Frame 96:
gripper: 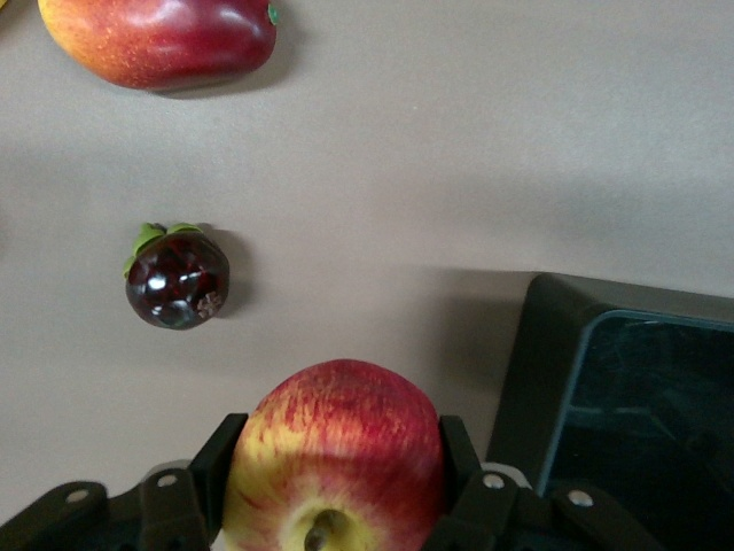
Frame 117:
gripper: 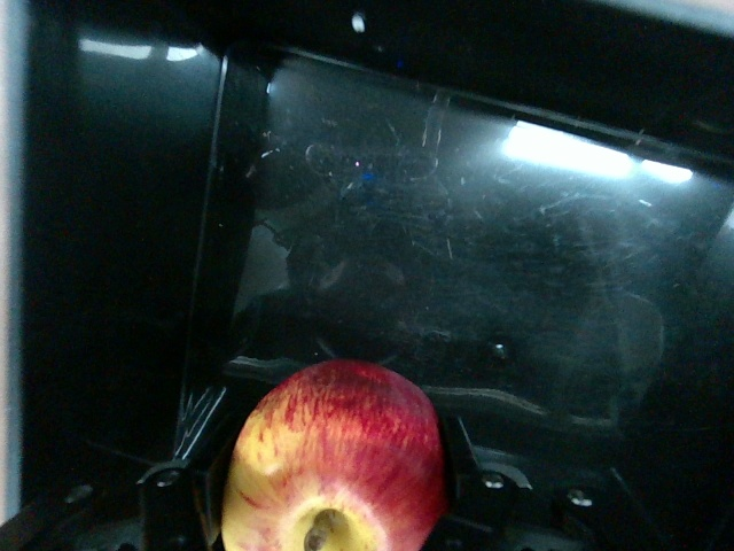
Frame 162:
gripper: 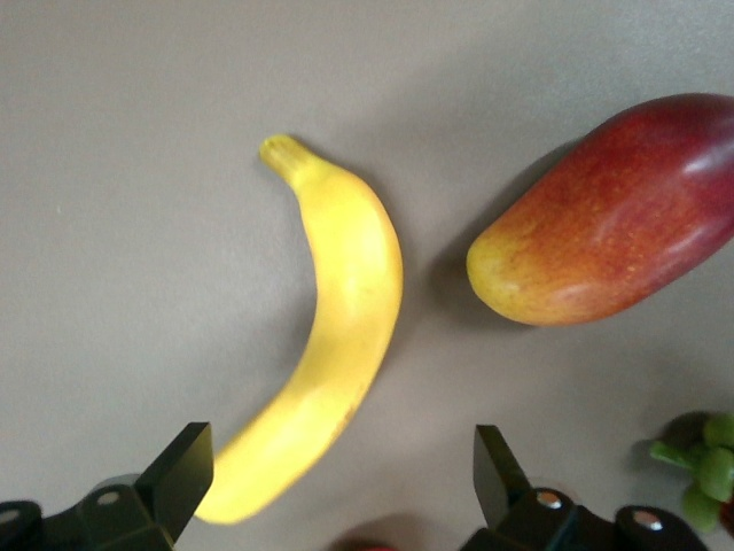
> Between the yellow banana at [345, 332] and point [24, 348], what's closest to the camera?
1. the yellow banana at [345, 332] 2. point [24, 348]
1. the yellow banana at [345, 332]
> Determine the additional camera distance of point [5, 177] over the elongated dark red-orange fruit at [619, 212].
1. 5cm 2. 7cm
2. 7cm
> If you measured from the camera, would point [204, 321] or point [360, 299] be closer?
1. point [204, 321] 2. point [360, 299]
2. point [360, 299]
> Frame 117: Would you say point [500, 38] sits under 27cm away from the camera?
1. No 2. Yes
2. Yes
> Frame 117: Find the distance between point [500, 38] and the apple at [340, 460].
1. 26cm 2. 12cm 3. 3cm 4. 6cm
2. 12cm
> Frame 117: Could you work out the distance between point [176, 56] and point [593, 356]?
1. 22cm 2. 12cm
1. 22cm
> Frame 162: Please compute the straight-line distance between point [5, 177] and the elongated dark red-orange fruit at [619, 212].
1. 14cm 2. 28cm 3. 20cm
2. 28cm
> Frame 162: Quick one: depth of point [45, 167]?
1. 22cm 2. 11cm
1. 22cm
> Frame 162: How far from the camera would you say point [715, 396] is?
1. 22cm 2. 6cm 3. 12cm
1. 22cm
